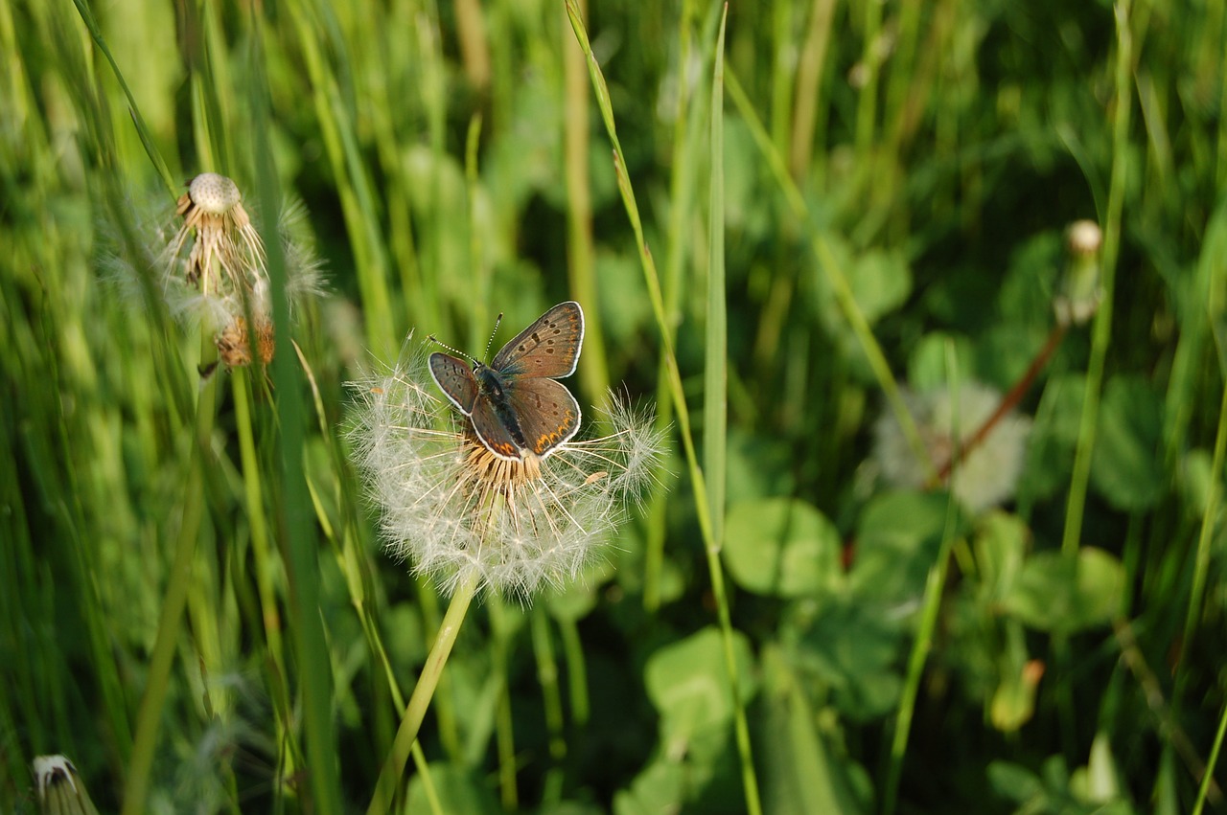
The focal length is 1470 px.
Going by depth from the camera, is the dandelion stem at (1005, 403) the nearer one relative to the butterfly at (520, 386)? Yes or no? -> no
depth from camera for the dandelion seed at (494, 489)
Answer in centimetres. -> 22.3 cm
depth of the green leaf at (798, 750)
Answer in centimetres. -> 27.1 cm
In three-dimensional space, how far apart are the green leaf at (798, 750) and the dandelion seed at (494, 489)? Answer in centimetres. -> 8.7 cm
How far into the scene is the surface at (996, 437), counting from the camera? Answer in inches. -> 14.4 in
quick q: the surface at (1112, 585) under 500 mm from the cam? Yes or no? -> yes
